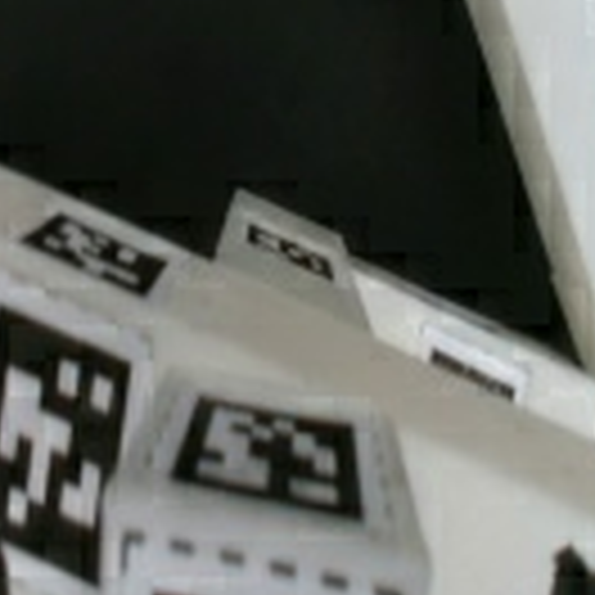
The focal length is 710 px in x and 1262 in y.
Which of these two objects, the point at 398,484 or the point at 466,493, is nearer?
the point at 398,484

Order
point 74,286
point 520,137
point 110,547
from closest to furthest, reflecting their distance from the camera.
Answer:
point 110,547 → point 74,286 → point 520,137

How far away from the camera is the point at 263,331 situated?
10.6 centimetres

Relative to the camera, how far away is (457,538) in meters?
0.10

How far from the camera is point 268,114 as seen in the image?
7.89 inches

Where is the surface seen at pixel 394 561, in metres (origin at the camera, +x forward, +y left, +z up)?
(0.068, -0.009, -0.014)

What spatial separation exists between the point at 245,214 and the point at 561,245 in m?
0.08

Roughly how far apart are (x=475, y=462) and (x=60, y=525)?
5.9cm

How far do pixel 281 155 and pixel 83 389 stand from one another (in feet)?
0.36

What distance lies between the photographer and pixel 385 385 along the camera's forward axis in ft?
0.35

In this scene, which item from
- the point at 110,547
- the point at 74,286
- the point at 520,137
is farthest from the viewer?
the point at 520,137

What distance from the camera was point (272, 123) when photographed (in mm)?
201

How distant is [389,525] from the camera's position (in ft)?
0.24

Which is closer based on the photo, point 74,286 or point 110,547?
point 110,547

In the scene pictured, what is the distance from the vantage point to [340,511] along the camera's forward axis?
2.86 inches

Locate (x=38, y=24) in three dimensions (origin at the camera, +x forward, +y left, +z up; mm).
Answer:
(194, 73, 43)

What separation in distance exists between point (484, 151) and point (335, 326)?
3.93 inches

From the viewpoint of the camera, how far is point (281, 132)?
0.660 ft

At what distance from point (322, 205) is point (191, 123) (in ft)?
0.13

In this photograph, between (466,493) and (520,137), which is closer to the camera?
(466,493)

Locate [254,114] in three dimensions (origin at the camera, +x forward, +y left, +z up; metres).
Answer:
(0.200, 0.012, 0.029)

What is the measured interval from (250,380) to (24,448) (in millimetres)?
33

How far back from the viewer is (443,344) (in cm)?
17.4
